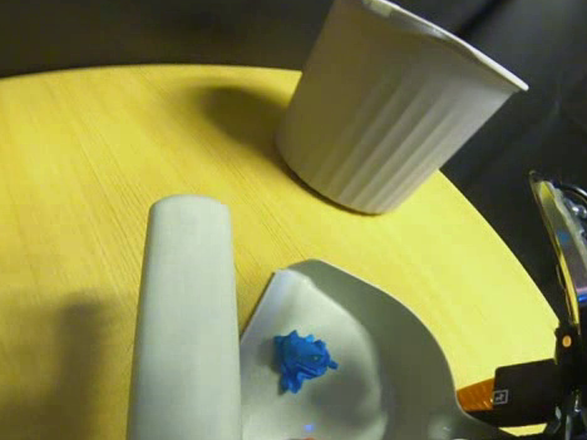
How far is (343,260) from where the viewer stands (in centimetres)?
38.7

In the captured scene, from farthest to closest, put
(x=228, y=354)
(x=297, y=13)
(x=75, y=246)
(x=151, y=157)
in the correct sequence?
(x=297, y=13) > (x=151, y=157) > (x=75, y=246) > (x=228, y=354)

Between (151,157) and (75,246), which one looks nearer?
(75,246)

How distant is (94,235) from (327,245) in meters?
0.22

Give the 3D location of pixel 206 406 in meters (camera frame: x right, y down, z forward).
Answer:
(-0.023, 0.061, 0.102)

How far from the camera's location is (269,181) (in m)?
0.43

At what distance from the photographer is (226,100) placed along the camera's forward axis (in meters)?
0.53

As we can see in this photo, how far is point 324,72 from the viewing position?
0.35 m

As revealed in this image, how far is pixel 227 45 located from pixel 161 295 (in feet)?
1.69

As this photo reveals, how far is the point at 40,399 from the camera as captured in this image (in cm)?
18.1

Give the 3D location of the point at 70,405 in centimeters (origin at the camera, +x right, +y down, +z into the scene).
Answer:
(-13.0, 12.5, 18.8)

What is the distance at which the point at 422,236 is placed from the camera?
0.48 metres

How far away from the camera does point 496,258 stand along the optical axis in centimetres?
53.5

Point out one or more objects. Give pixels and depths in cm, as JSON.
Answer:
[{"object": "grey-handled broom", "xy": [181, 369], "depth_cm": 10.8}]

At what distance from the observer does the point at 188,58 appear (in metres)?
0.52

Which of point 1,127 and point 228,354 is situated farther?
point 1,127

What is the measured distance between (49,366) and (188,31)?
1.539 ft

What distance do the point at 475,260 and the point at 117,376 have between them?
0.46m
